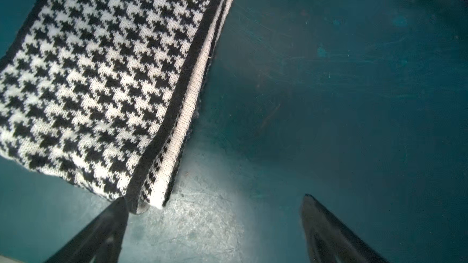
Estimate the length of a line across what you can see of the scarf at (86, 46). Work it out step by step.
Actual span ~ 23.6 cm
Opposite edges: (23, 24), (201, 87)
Span in pixels = sqrt((201 - 23)**2 + (87 - 24)**2) = 189 px
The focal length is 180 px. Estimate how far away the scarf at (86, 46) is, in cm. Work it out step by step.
Depth = focal length * actual span / span in pixels = 180 * 23.6 / 189 = 22.5 cm
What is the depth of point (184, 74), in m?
0.226
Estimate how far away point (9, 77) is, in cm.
21.4
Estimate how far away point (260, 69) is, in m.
0.244
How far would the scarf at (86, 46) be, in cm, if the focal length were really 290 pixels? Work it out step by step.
Depth = focal length * actual span / span in pixels = 290 * 23.6 / 189 = 36.2 cm
